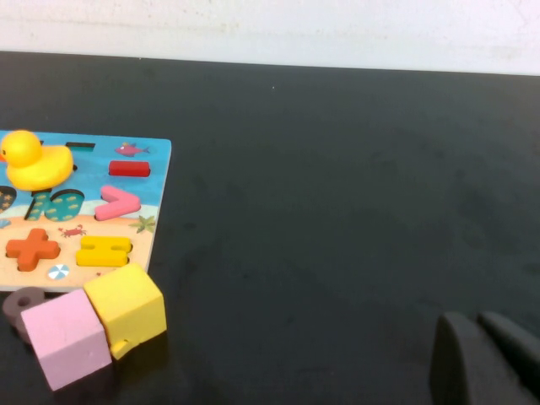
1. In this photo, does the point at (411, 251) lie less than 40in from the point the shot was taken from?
Yes.
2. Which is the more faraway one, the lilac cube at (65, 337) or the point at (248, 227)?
The point at (248, 227).
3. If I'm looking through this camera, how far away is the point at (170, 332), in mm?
~312mm.
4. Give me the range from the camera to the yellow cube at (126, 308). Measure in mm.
~279mm.
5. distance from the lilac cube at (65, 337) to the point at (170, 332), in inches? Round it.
~3in.
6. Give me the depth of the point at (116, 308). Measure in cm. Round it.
~28cm.
